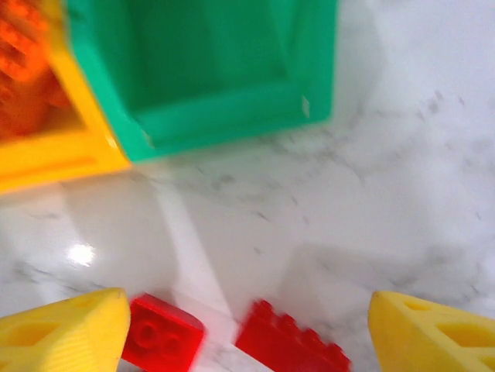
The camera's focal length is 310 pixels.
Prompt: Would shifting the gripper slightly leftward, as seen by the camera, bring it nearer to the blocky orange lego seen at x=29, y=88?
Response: Yes

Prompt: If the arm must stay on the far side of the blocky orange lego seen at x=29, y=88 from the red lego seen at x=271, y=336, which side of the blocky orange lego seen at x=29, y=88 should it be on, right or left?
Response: Left

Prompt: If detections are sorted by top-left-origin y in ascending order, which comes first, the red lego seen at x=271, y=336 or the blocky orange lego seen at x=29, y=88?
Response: The blocky orange lego

